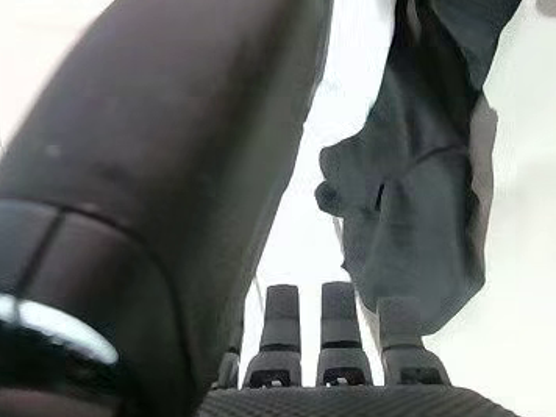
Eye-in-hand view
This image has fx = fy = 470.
please estimate depth for the point at pixel (416, 210)
Answer in cm. Answer in JSON.
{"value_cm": 40.6}
I'm trying to tell which is farther from the camera, the spot at (545, 411) or the spot at (425, 210). Answer in JSON.
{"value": "spot at (425, 210)"}
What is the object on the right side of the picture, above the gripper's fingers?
It looks like a dark, crumpled piece of cloth.
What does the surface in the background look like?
A plain, whitish surface
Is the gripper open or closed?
It's hard to tell, but there are visible gaps between its dark fingers.
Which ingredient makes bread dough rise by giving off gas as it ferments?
Yeast
